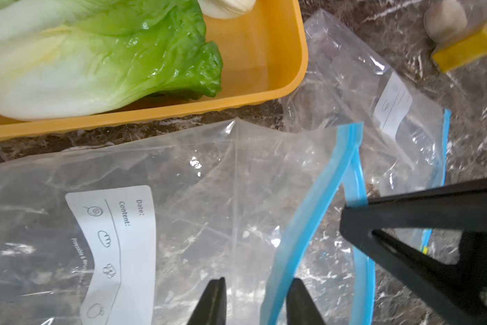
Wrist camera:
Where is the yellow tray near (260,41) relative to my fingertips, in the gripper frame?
0.009 metres to the right / 0.077 metres up / 0.283 metres forward
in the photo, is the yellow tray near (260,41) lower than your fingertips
no
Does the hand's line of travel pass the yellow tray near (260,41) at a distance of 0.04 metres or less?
no
